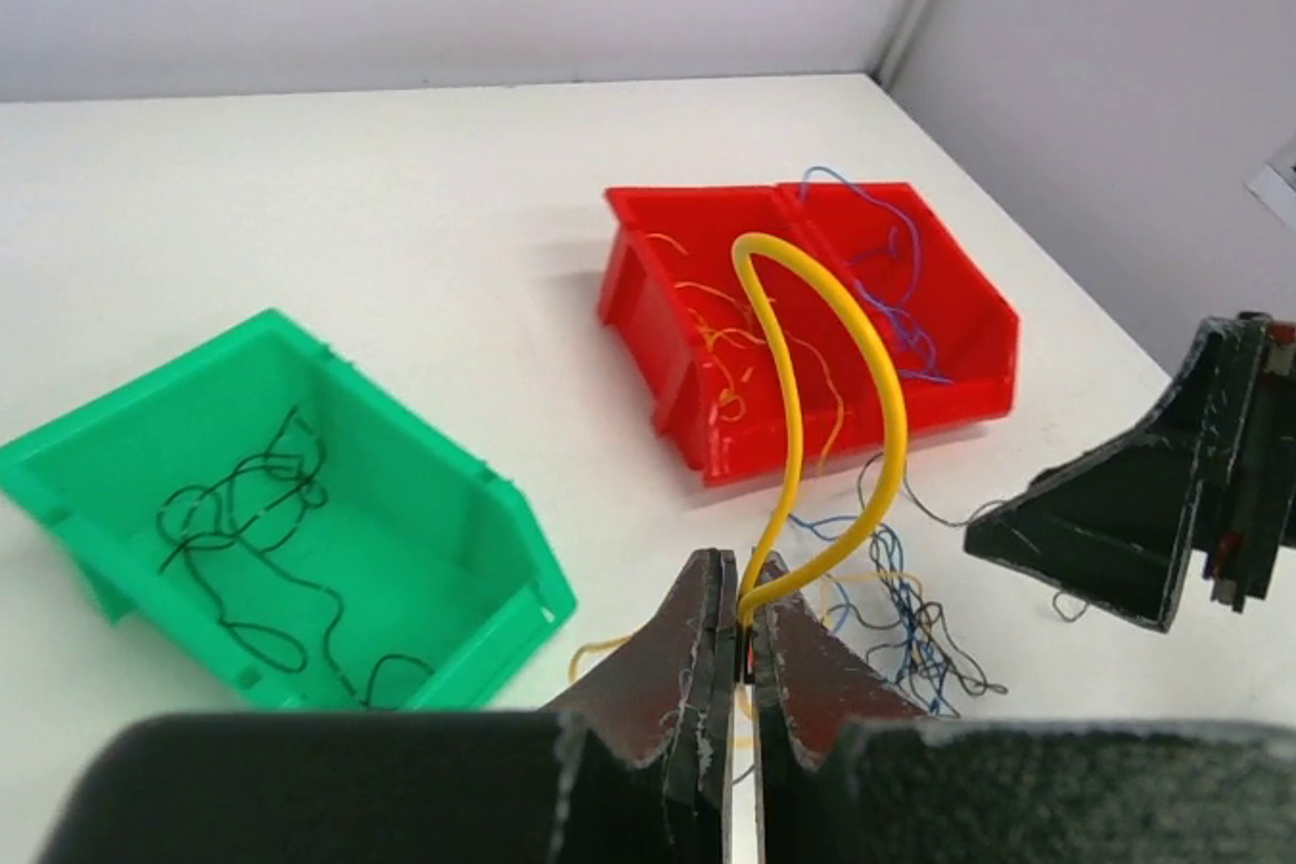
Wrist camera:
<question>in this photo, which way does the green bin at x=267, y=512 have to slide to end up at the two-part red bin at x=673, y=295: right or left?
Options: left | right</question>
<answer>right</answer>
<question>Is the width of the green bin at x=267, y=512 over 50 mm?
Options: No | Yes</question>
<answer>Yes</answer>
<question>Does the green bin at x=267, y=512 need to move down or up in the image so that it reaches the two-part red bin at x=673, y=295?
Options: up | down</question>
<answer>up</answer>
